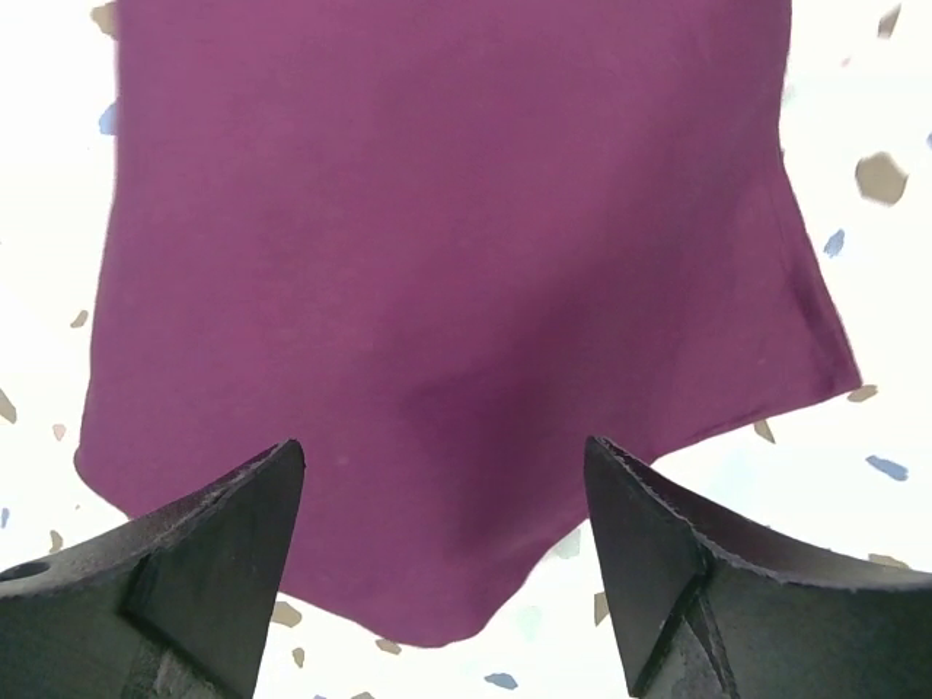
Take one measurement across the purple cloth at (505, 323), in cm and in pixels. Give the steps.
Actual span ≈ 28.6 cm
Opposite edges: (95, 323), (839, 323)
Apparent span = 839 - 95 = 744 px
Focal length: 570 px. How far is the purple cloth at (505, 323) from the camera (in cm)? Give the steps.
Distance = focal length · actual span / apparent span = 570 · 28.6 / 744 = 21.9 cm
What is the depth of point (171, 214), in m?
0.210
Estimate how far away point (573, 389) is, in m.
0.215
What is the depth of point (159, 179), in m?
0.207
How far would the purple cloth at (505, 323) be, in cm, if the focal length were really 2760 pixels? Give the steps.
Distance = focal length · actual span / apparent span = 2760 · 28.6 / 744 = 106.1 cm
